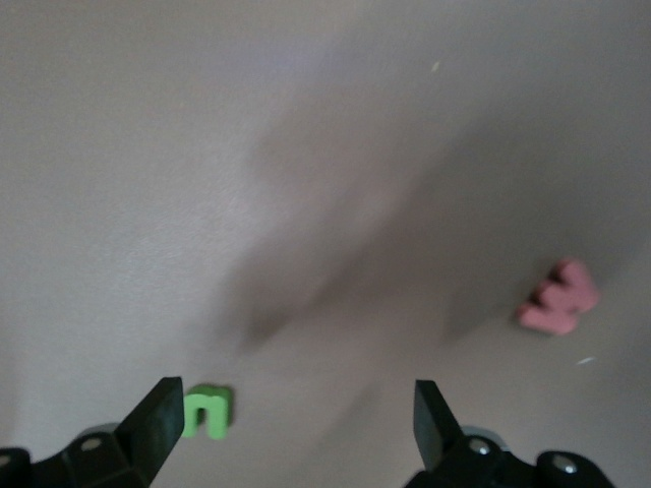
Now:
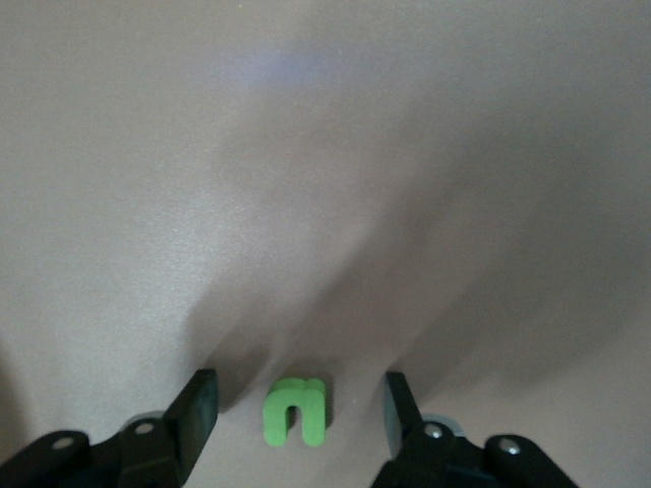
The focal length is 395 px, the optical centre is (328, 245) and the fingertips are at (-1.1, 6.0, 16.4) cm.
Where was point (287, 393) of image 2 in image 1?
[198, 398]
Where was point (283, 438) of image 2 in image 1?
[192, 432]
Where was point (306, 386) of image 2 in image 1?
[213, 393]
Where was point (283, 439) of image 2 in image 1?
[192, 433]
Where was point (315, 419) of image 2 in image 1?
[219, 419]
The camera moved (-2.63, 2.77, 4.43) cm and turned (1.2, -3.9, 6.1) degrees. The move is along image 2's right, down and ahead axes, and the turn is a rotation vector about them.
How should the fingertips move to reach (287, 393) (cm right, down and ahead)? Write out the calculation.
Same point in image 1: (198, 398)
Lens distortion: small
Corrected for the turn = (198, 398) rotated by (-1.2, 3.9, -6.1) degrees = (243, 416)
Disparity in x = 243 - 287 = -44 px
Pixels from centre = 243 - 328 = -85 px
Depth = (focal length * move right - pixels from centre * move ahead) / disparity = (395 * (-2.63) - (-85) * 4.43) / (-44) = (-1038.85 - (-376.55)) / (-44) = -662.3 / (-44) = 15.1 cm
Right of the camera = (x - centre x) * depth / focal length = (287 - 328) * 15.1 / 395 = -1.6 cm
Down from the camera = (y - centre y) * depth / focal length = (393 - 245) * 15.1 / 395 = 5.7 cm
Offset = (right, down, depth) - fingertips = (-1.6, 5.7, 15.1) - (-1.1, 6.0, 16.4) = (-0.5, -0.3, -1.3) cm
Between the fingers? yes
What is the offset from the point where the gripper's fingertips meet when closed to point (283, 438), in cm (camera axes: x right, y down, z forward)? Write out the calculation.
Same point in image 1: (192, 432)
Lens distortion: small
Corrected for the turn = (192, 432) rotated by (-1.2, 3.9, -6.1) degrees = (241, 450)
Disparity in x = 241 - 283 = -42 px
Pixels from centre = 241 - 328 = -87 px
Depth = (focal length * move right - pixels from centre * move ahead) / disparity = (395 * (-2.63) - (-87) * 4.43) / (-42) = (-1038.85 - (-385.41)) / (-42) = -653.44 / (-42) = 15.6 cm
Right of the camera = (x - centre x) * depth / focal length = (283 - 328) * 15.6 / 395 = -1.8 cm
Down from the camera = (y - centre y) * depth / focal length = (438 - 245) * 15.6 / 395 = 7.6 cm
Offset = (right, down, depth) - fingertips = (-1.8, 7.6, 15.6) - (-1.1, 6.0, 16.4) = (-0.7, 1.6, -0.8) cm
Between the fingers? maybe
